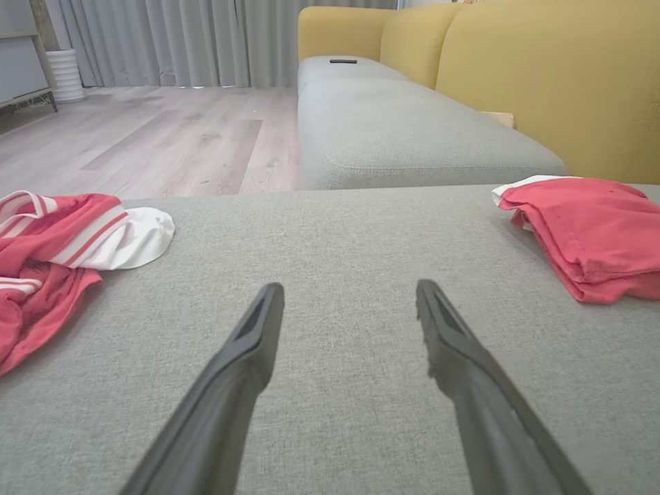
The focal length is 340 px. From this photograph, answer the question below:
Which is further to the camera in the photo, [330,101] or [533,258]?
[330,101]

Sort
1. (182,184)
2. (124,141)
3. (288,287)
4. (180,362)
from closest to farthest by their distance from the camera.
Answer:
(180,362) < (288,287) < (182,184) < (124,141)

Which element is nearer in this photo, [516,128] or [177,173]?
[516,128]

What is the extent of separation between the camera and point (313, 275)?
282 millimetres

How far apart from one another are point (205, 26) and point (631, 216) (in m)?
3.929

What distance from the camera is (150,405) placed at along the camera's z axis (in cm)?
19.1

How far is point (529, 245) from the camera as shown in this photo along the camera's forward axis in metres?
0.315

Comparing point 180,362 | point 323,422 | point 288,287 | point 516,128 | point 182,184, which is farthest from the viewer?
point 182,184

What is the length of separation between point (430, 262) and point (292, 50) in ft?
12.355

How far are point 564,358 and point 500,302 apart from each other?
0.188ft

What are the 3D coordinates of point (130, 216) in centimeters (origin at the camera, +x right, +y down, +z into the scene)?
(-19.8, -3.0, 34.3)

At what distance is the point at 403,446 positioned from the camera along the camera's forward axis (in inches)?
6.75

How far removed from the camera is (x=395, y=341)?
0.224m

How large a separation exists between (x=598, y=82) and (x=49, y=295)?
3.195 ft

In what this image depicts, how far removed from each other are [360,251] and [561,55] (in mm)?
860

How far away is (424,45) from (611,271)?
1789mm

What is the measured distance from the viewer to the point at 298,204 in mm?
412

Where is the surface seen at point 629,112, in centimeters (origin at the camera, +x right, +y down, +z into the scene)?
(58.5, -26.6, 61.4)

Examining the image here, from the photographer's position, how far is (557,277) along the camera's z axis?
0.276 metres

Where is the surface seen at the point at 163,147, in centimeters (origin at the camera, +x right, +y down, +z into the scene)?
(-87.8, -53.1, 183.6)

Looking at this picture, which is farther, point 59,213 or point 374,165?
point 374,165

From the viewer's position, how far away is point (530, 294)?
0.845 ft

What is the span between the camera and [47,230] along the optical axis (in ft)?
0.882
